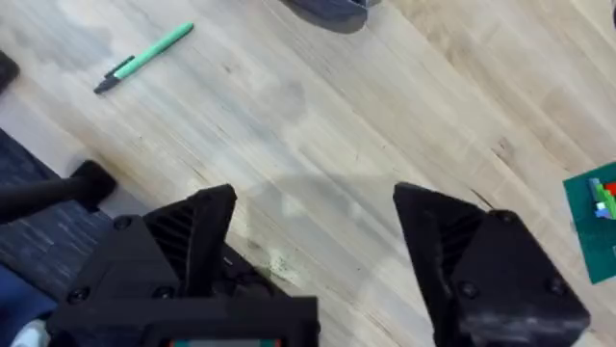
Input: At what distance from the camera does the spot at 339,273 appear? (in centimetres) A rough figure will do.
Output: 48 cm
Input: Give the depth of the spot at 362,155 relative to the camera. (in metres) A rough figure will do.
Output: 0.47 m
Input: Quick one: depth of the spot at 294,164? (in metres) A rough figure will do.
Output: 0.46 m
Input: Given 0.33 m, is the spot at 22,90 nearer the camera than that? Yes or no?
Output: No
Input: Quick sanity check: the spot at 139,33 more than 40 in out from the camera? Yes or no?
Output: No
